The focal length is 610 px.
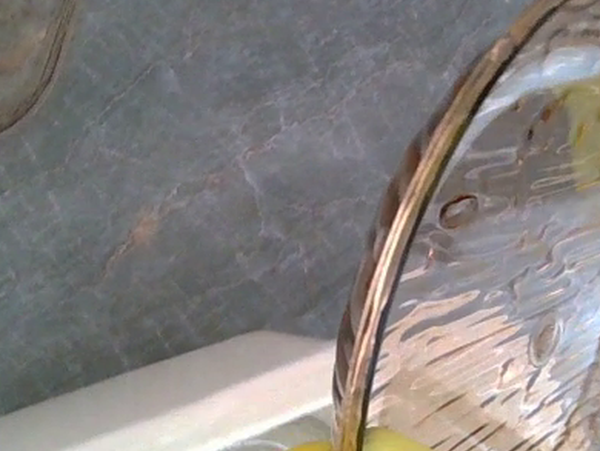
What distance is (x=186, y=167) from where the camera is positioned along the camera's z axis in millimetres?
324

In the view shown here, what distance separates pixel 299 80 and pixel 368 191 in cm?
7.5

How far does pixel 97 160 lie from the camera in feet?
1.018

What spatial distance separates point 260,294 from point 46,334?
0.351 ft

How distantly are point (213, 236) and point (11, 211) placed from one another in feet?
0.315

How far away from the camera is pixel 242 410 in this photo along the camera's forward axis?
14.8cm

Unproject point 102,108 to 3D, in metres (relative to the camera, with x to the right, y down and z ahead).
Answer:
(-0.098, -0.058, 0.312)

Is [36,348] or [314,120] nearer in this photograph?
[36,348]

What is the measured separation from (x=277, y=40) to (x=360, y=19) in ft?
0.182

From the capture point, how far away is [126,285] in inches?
12.26

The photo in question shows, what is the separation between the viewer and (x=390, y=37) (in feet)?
1.207

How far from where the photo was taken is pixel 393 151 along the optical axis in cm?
36.5

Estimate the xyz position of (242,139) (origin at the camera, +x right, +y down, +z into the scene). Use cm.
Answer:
(-3.1, -4.7, 33.5)

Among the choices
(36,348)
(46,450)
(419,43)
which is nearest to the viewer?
(46,450)

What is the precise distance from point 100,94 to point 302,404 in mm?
218

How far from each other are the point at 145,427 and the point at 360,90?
26.3 cm

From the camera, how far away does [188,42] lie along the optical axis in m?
0.328

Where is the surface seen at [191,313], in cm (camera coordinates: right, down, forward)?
(-5.6, 4.6, 32.1)

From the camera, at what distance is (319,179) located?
349mm

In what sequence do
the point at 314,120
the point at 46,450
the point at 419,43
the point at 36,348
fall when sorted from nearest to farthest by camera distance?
the point at 46,450 < the point at 36,348 < the point at 314,120 < the point at 419,43

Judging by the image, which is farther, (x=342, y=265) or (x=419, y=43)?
(x=419, y=43)

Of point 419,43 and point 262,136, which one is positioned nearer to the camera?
point 262,136

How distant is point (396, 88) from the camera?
1.206 ft
